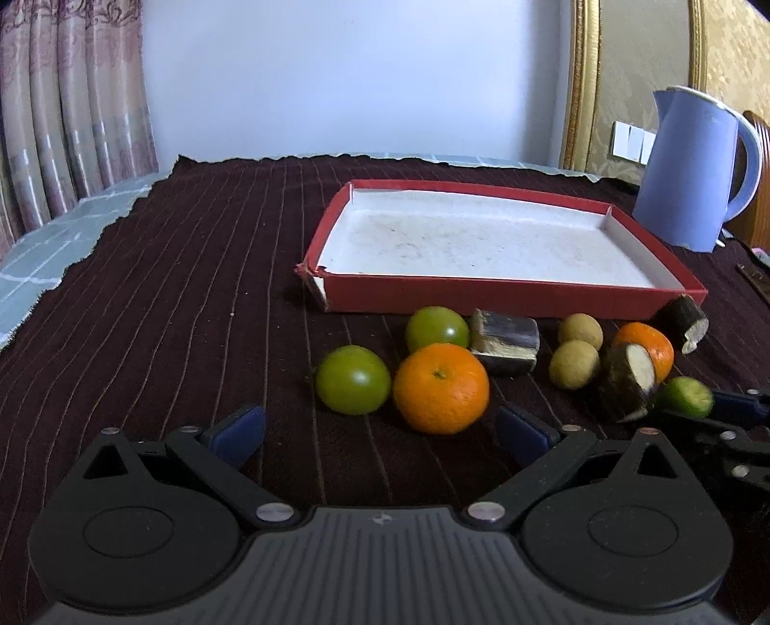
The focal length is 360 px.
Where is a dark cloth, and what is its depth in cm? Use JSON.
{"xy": [188, 318], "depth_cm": 22.5}
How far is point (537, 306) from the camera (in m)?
0.219
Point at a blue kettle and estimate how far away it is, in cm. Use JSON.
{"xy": [674, 207], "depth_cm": 34.9}
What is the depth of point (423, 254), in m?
0.295
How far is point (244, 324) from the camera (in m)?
0.220
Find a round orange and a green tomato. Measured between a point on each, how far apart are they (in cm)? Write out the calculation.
Round orange: pixel (439, 385), depth ~ 14.5 cm
Green tomato: pixel (351, 378), depth ~ 15.6 cm
Offset across the image ~ 3.7 cm
Depth offset = 15.6 - 14.5 = 1.1 cm
Distance = sqrt(offset across the image**2 + depth offset**2) = sqrt(3.7**2 + 1.1**2) = 3.9 cm
